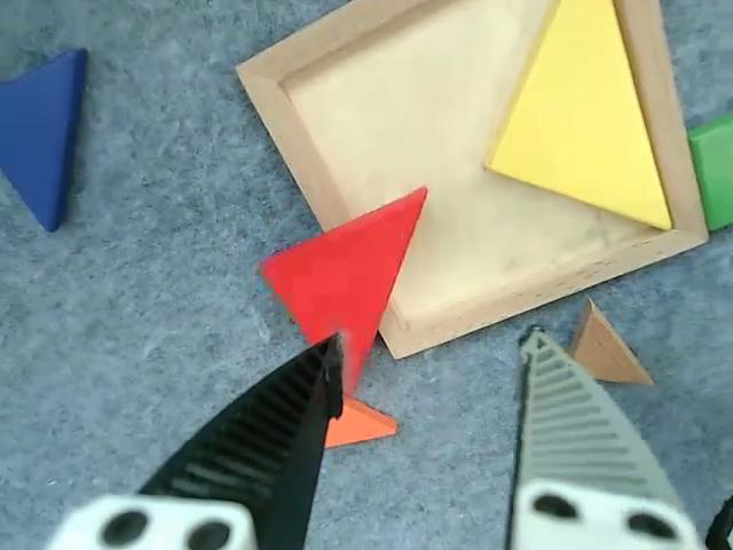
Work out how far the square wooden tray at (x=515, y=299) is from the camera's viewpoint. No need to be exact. roughly 20 cm
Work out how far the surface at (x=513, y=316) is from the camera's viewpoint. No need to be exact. roughly 21 cm
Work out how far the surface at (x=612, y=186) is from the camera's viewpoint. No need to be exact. roughly 18 cm
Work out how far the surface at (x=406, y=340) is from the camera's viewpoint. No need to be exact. roughly 21 cm
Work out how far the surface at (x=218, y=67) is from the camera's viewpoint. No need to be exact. roughly 17 cm
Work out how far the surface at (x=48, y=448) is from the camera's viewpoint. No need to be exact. roughly 24 cm
